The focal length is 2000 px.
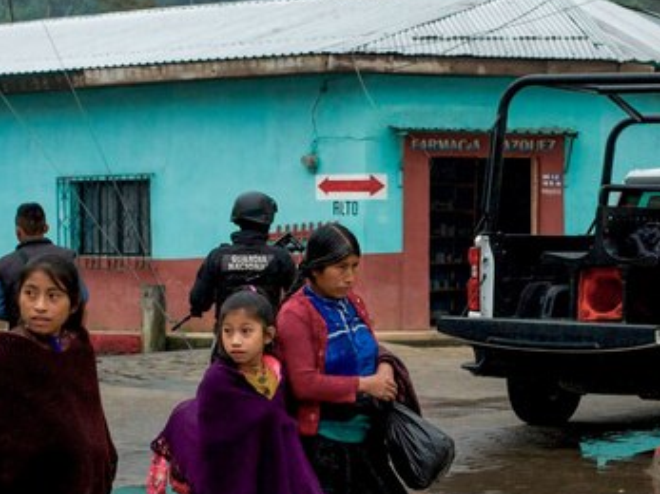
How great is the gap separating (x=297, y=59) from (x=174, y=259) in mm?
3603

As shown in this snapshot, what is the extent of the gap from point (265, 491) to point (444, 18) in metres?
19.5

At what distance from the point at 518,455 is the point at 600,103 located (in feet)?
41.0

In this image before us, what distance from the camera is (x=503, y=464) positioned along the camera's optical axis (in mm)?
12498

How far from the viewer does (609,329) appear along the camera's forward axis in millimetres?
12602

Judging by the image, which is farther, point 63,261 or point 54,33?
point 54,33

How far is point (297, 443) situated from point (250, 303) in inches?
19.1

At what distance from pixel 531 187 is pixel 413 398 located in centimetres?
1790

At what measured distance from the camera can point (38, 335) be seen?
5.78m

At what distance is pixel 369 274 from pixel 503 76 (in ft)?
9.48

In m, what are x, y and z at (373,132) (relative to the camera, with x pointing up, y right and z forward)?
(1.37, 0.52, 23.87)

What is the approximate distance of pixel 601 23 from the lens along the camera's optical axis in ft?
85.2

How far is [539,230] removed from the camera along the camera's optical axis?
24587mm

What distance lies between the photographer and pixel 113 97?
26.7m

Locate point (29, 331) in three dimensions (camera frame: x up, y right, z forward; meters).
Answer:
(-0.24, -0.87, 5.79)

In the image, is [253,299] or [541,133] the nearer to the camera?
[253,299]

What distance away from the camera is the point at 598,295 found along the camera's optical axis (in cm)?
1324

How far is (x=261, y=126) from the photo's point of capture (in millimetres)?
25023

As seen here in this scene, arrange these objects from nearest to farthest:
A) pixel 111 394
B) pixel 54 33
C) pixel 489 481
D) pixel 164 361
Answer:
1. pixel 489 481
2. pixel 111 394
3. pixel 164 361
4. pixel 54 33

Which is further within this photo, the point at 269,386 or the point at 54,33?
the point at 54,33

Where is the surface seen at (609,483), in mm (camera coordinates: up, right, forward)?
(-1379, 1628, 11545)

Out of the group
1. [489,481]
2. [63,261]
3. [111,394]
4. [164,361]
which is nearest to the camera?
[63,261]

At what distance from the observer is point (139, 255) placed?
26438 mm
